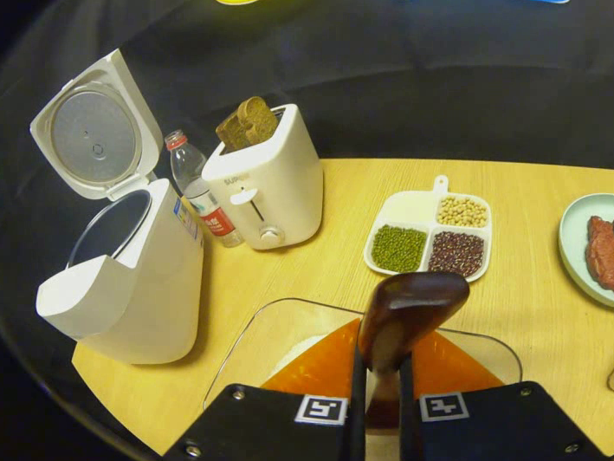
Estimate depth: the spot at (306,212). Around 37.8 centimeters
depth of the wooden spoon at pixel (408,308) Around 7.4 centimeters
Tell me the distance between the spot at (306,212) and the wooden spoon at pixel (408,308). Around 31.0 centimeters
In three-dimensional space, how far apart are the spot at (177,55) and the spot at (492,269)? Around 82.4 centimeters
What's the distance from my viewpoint to the spot at (443,77)? Around 38.9 centimeters
What depth would a depth sensor at the camera report for the spot at (177,55)? Around 52.2 centimeters
What's the depth to the spot at (505,101)? Around 36.7 centimeters
